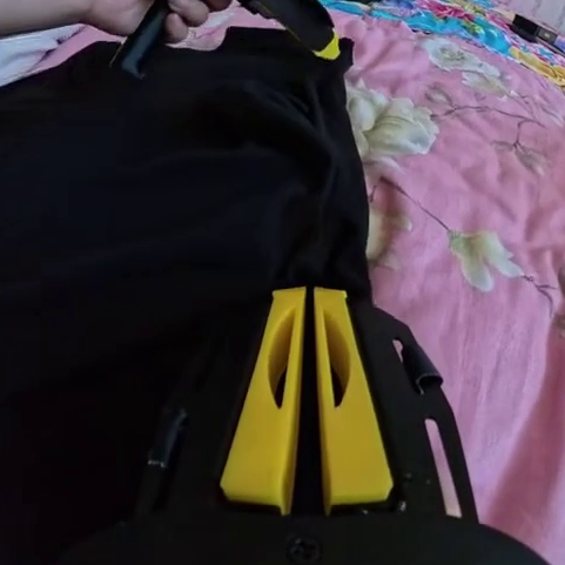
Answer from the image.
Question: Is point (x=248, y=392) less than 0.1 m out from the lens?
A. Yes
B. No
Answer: A

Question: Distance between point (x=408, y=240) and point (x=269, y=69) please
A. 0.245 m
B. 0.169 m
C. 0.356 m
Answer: A

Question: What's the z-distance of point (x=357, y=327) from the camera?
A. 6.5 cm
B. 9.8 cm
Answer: B

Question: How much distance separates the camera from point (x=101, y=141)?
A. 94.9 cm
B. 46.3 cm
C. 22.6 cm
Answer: C

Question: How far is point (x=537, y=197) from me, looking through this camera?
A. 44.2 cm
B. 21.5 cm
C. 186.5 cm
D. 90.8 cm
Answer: B

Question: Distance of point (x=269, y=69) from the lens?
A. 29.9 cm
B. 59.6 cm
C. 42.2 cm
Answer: A

